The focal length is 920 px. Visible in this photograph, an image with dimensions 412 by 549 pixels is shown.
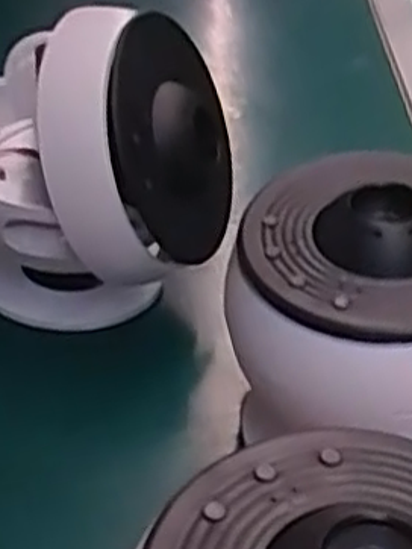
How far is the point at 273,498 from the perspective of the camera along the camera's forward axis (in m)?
0.219

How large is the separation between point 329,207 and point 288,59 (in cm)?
71.6

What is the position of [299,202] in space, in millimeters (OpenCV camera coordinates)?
(35, -26, 346)

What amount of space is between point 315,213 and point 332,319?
56 mm

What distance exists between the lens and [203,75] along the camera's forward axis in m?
0.416

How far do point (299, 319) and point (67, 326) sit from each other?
0.560 ft

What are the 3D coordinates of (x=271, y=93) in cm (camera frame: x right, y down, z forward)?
(7.5, -19.7, 105.7)

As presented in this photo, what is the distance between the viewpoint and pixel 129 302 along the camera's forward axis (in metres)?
0.447

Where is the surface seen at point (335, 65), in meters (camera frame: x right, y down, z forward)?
(0.140, -0.219, 1.015)

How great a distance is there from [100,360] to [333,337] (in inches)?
7.08

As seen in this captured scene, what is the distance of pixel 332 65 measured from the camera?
3.336 feet

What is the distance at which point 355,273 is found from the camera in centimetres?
31.5

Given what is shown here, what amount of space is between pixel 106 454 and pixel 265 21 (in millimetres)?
651

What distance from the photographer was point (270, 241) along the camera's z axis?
1.083ft

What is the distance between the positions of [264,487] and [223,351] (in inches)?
9.35

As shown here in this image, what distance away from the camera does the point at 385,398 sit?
30.7 cm

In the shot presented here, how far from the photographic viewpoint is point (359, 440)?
0.234 meters

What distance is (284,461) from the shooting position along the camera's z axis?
0.747ft
